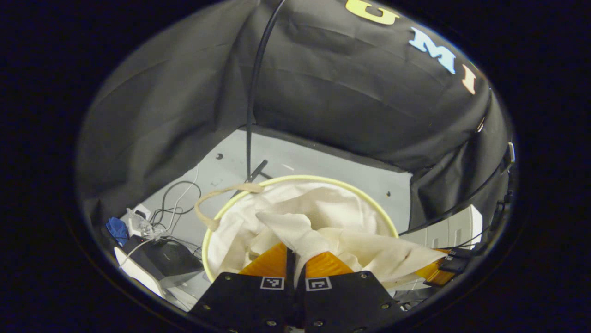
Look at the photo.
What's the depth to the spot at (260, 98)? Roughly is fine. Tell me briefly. The spot at (260, 98) sits 31 in from the camera.
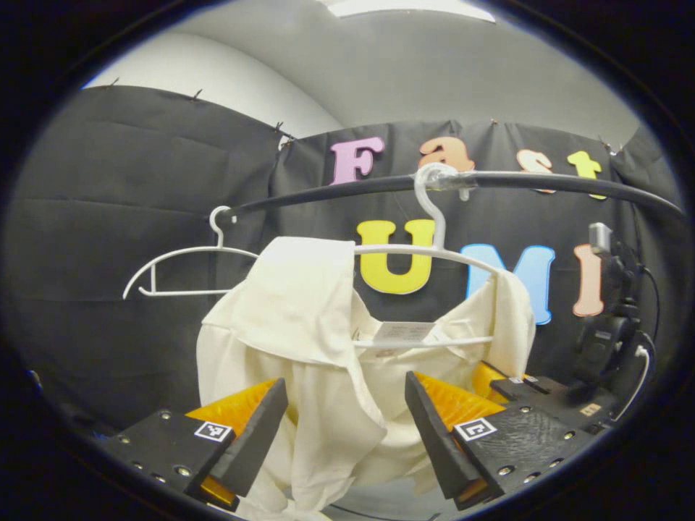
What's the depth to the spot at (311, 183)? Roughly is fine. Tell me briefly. The spot at (311, 183) sits 45 in from the camera.
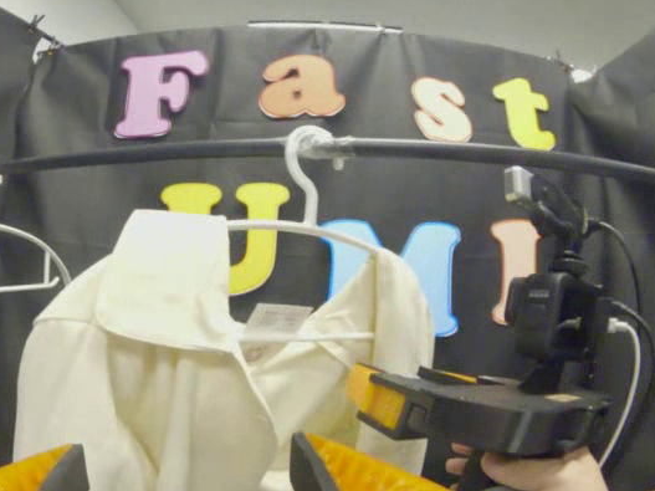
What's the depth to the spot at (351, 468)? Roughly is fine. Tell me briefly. The spot at (351, 468) sits 5 in from the camera.
